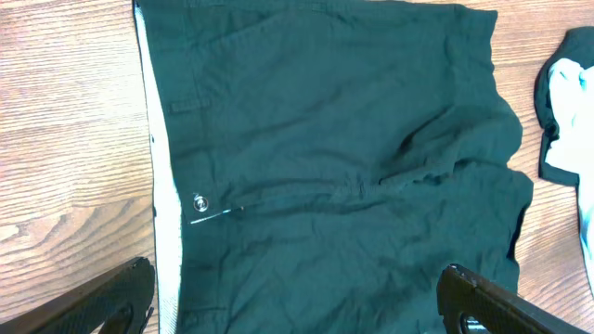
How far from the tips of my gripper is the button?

10.4 in

